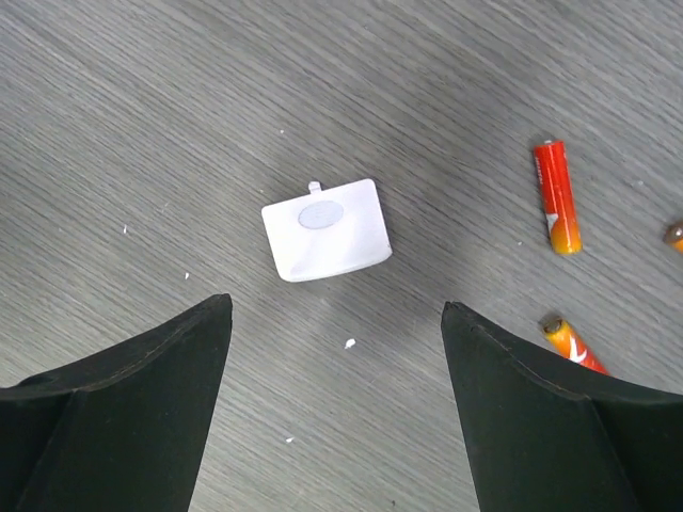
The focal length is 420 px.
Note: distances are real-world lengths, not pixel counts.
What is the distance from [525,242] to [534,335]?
0.041 meters

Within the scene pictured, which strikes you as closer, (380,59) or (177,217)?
(380,59)

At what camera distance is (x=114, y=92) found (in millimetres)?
172

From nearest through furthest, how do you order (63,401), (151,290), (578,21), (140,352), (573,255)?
(63,401)
(140,352)
(578,21)
(573,255)
(151,290)

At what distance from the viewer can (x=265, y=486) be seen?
21.5 centimetres

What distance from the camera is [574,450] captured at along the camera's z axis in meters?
0.065

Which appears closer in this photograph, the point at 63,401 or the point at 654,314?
the point at 63,401

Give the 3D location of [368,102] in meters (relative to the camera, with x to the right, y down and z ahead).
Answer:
(0.010, -0.059, 0.162)

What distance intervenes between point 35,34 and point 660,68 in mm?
241

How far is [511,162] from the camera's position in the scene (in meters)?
0.161

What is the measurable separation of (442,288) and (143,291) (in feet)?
0.447

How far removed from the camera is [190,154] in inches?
6.90

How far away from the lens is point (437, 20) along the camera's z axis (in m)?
0.152

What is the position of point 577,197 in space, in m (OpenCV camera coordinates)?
(0.091, -0.022, 0.162)

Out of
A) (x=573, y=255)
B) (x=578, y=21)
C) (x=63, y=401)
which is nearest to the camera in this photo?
(x=63, y=401)

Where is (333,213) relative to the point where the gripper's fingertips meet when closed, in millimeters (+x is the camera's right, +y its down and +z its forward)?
(-1, -35, 20)

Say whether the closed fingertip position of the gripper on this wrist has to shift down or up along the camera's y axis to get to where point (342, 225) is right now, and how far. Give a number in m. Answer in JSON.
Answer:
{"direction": "up", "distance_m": 0.030}

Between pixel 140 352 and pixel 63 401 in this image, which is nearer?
pixel 63 401

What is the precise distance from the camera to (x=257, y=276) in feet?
0.609

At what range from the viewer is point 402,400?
0.632 feet

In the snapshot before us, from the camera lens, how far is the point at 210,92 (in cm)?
16.8

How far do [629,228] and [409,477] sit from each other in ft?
0.488

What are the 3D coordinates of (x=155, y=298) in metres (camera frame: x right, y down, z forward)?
(-0.088, 0.020, 0.194)

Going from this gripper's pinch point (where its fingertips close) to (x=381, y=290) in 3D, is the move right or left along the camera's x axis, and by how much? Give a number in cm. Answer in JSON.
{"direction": "right", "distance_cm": 1.9}

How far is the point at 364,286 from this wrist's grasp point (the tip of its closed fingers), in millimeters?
34

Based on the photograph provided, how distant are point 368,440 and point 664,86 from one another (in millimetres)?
189

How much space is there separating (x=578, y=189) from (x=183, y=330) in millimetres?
150
